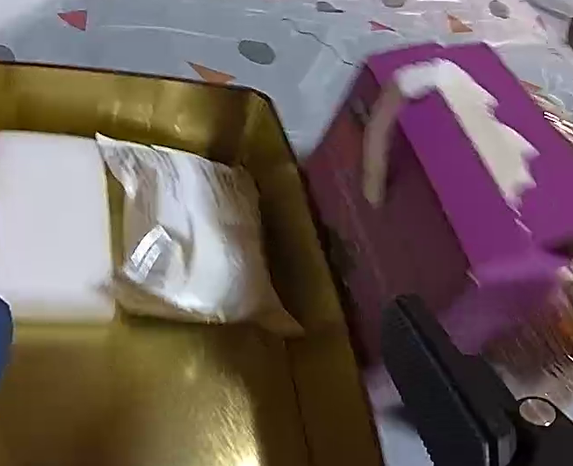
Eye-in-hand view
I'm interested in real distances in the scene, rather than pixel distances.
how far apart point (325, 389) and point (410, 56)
About 136 mm.
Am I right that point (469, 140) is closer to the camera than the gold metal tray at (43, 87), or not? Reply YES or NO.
YES.
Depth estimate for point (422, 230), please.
About 169 mm.
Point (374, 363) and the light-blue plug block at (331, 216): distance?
Not in frame.
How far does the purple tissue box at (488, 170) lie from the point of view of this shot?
About 164 mm.
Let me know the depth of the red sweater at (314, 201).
Red sweater not found.
